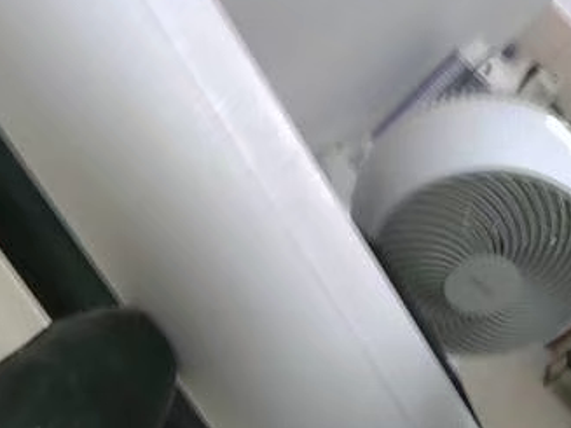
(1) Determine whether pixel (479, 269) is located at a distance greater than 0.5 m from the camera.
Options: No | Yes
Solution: Yes
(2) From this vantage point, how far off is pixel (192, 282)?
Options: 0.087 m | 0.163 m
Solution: 0.087 m
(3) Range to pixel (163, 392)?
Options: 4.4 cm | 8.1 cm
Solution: 8.1 cm
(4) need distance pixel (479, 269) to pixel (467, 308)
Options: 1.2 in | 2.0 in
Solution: 2.0 in
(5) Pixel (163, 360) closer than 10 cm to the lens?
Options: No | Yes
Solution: Yes
